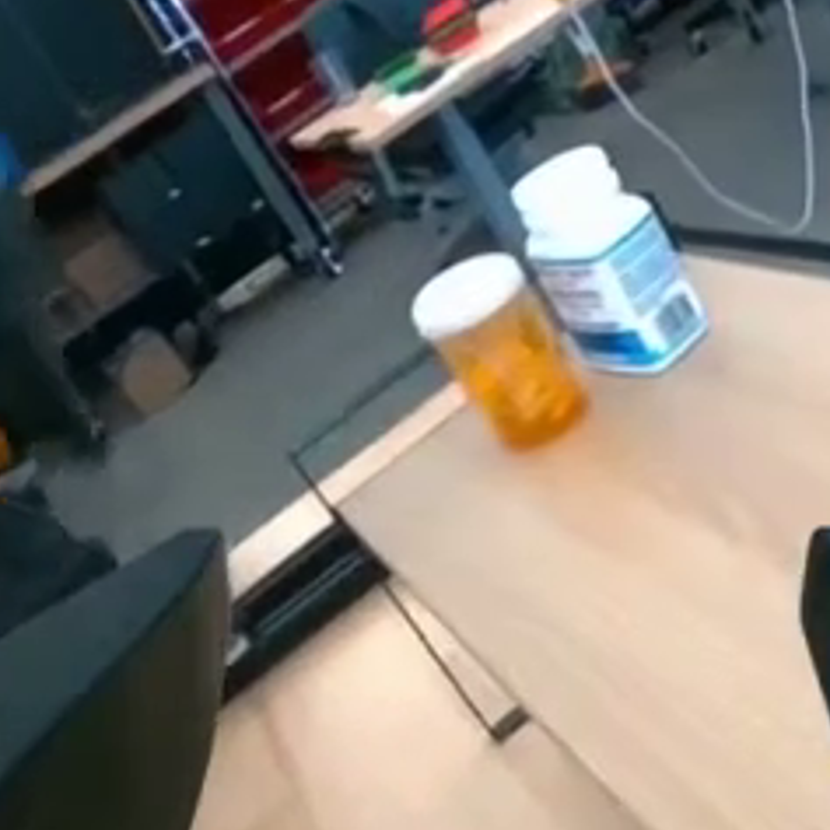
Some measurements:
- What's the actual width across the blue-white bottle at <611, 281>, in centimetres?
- I'd put it at 5.1 centimetres.
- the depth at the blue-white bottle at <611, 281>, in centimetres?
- Its depth is about 42.9 centimetres.
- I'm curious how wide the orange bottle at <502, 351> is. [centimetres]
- Something like 4.3 centimetres.
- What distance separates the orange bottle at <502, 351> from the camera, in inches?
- About 17.0 inches from the camera.
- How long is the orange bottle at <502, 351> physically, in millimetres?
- I'd guess 78 millimetres.
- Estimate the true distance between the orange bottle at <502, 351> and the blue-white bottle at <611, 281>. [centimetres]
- Estimated: 4.9 centimetres.
